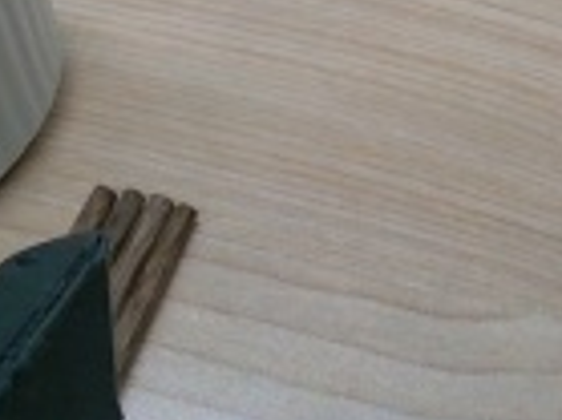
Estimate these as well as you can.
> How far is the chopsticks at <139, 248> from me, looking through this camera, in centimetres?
15.7 cm
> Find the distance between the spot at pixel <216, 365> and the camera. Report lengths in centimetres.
14.7 cm
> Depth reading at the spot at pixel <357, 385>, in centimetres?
14.4 cm
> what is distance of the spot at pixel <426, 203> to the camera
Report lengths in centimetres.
16.5 cm
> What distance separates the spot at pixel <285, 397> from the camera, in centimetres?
14.4 cm
